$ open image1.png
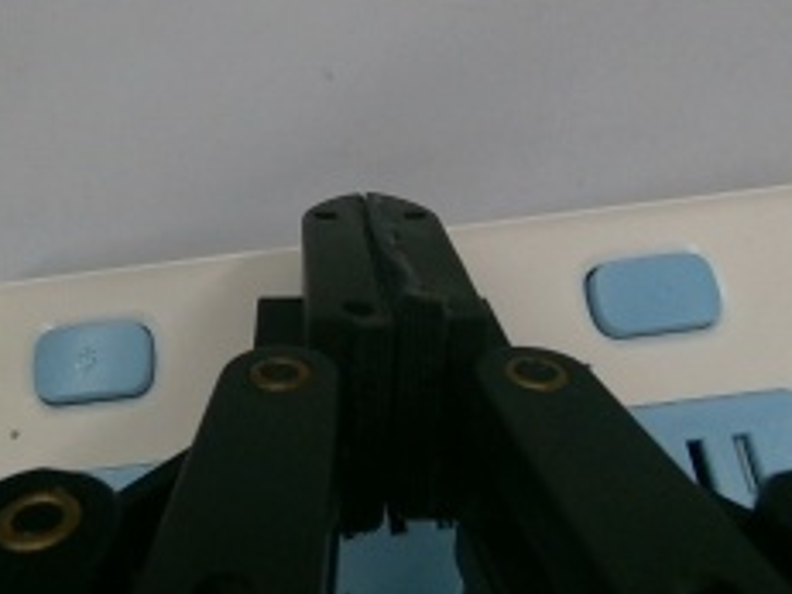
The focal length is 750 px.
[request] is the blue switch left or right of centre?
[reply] left
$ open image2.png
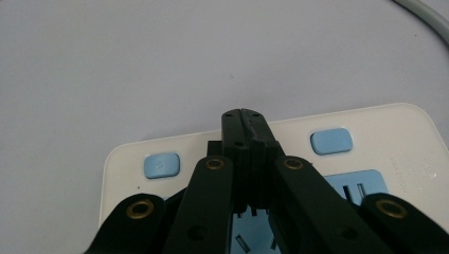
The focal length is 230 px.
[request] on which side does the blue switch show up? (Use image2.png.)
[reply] right
